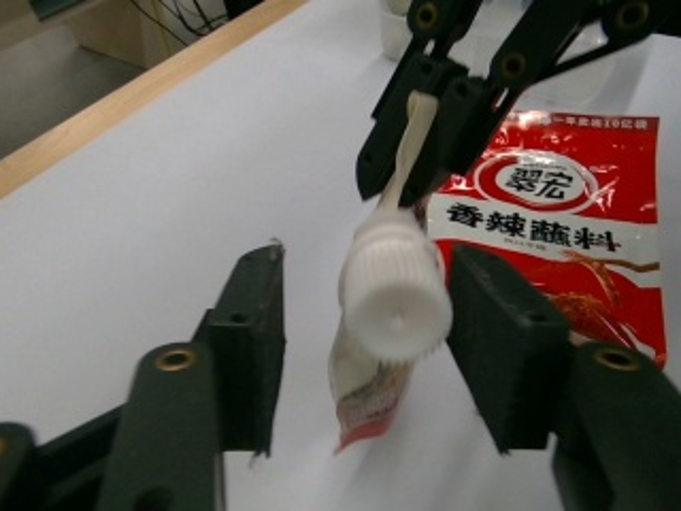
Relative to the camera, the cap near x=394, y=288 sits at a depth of 90 mm.
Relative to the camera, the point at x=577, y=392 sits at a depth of 68 mm.
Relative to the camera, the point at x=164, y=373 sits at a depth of 67 mm.
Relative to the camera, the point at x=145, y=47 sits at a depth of 1602 mm.
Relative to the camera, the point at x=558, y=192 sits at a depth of 340 mm.
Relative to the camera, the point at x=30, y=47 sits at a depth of 1837 mm.
